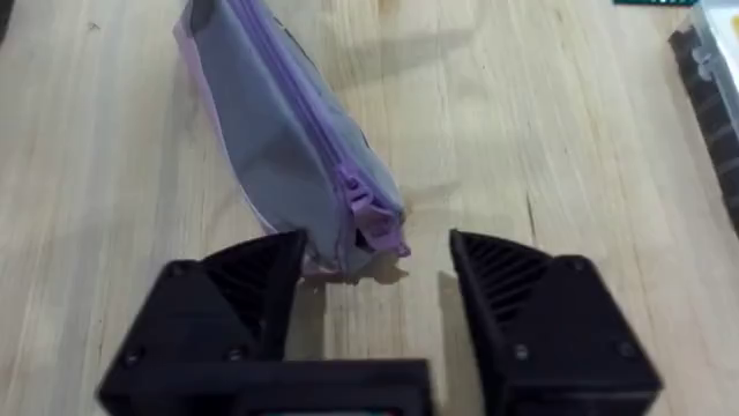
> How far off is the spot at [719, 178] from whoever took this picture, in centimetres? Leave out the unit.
29.7
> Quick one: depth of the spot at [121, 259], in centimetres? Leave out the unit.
26.9
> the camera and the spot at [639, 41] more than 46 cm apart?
no
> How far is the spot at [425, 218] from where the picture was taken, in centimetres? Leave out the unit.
28.4
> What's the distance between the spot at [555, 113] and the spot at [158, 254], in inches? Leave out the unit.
11.6
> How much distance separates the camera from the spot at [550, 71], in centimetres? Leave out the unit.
32.5
